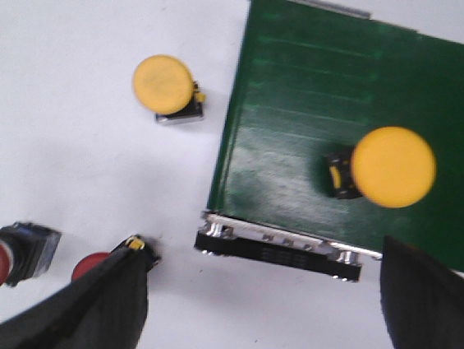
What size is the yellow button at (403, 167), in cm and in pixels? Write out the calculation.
Real size ≈ 4.2 cm
Edge pixels: (351, 167), (435, 167)
Size in pixels = 435 - 351 = 84 px
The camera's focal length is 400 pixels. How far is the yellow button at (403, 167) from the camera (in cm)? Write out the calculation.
Distance from the camera = focal length · real size / size in pixels = 400 · 4.2 / 84 = 20.0 cm
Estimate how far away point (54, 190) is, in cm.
32.7
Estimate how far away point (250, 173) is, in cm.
26.4
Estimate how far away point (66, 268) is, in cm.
32.8
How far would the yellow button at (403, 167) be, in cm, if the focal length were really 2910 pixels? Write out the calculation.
Distance from the camera = focal length · real size / size in pixels = 2910 · 4.2 / 84 = 145.5 cm
